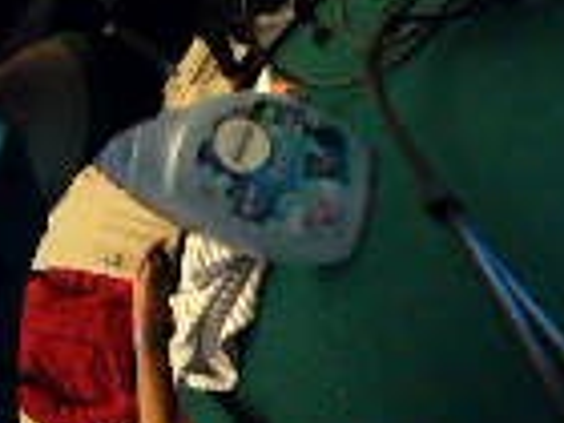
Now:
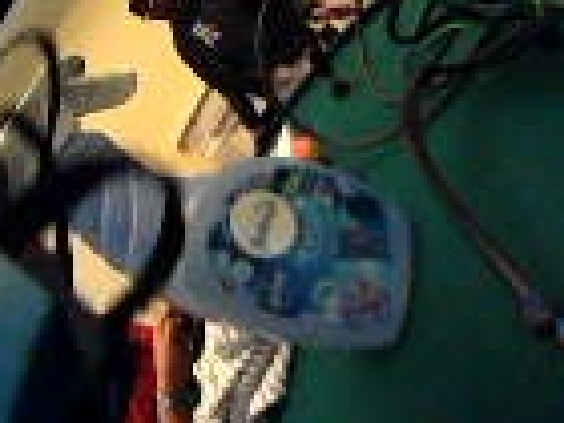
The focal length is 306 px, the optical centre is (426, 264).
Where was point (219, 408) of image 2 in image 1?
[193, 335]
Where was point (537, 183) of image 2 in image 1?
[480, 119]
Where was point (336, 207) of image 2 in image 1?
[304, 135]
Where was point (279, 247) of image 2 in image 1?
[254, 165]
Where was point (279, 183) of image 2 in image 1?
[257, 113]
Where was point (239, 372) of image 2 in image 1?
[212, 299]
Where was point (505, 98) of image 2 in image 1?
[465, 47]
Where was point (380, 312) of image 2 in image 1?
[337, 225]
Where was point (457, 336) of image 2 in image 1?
[401, 249]
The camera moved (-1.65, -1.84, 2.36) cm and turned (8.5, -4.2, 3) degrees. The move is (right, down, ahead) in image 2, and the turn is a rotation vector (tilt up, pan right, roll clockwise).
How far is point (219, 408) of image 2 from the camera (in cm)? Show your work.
In image 1: (193, 335)
Lens distortion: too large to triangulate
Depth ≈ 25.7 cm
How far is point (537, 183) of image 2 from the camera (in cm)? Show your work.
In image 1: (480, 119)
Lens distortion: too large to triangulate
Depth ≈ 14.2 cm
